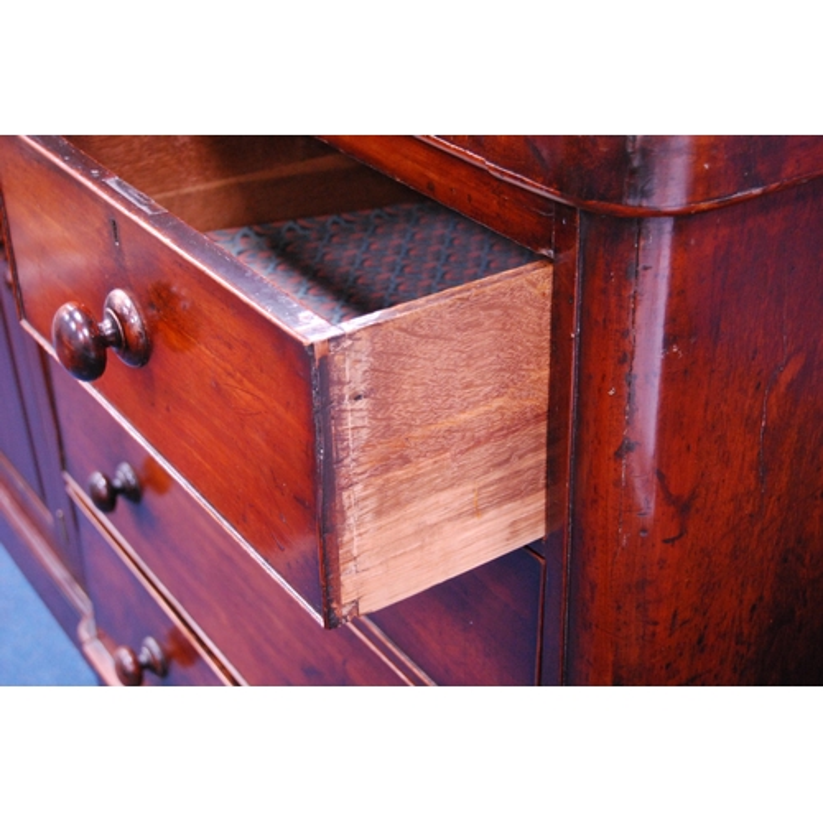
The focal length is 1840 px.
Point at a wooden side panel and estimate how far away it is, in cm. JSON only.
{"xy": [437, 438], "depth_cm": 104.9}
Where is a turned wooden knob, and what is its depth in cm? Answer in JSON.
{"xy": [99, 336], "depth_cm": 115.6}
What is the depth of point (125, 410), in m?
1.240
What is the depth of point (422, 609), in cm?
127.9
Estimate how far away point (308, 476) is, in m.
1.014
